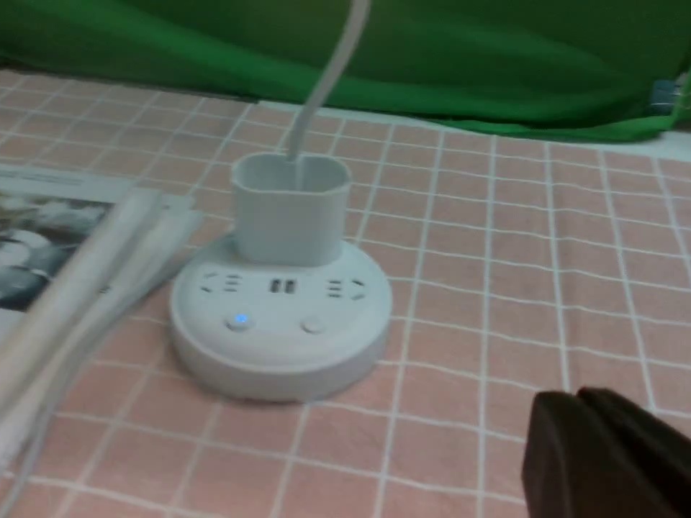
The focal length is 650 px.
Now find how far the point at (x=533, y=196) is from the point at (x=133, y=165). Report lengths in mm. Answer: approximately 334 millimetres
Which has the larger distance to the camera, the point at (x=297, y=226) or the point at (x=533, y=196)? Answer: the point at (x=533, y=196)
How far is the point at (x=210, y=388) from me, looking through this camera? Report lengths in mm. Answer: approximately 372 millimetres
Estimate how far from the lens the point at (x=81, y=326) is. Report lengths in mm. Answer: approximately 391 millimetres
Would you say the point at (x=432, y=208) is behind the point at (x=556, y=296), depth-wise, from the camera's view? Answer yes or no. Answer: yes
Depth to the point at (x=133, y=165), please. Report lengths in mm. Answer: approximately 549 millimetres
